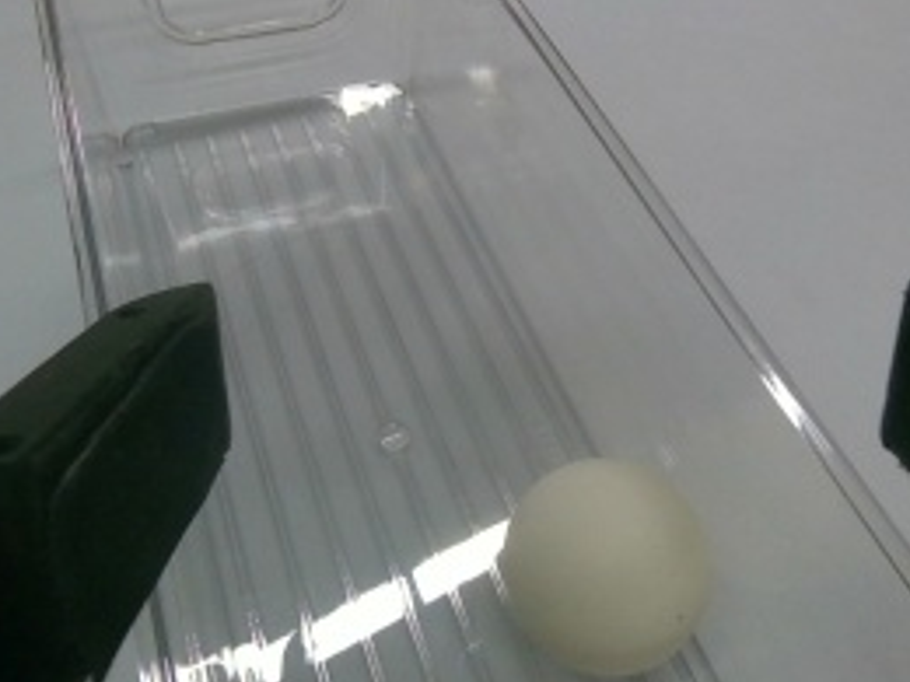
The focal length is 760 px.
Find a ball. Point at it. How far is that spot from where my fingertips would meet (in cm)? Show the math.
Where the fingertips would meet: pixel (544, 320), depth ≈ 11.4 cm
Ball: pixel (603, 564), depth ≈ 13.9 cm
Forward = object depth - fingertip depth = 13.9 - 11.4 = 2.5 cm
Right of the fingertips ≈ 1.3 cm
Down from the fingertips ≈ 4.7 cm
Total distance = √(forward² + right² + down²) = √(2.5² + 1.3² + 4.7²) = 5.5 cm
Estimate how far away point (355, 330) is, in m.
0.203
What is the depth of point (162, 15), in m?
0.210
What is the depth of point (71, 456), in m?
0.061
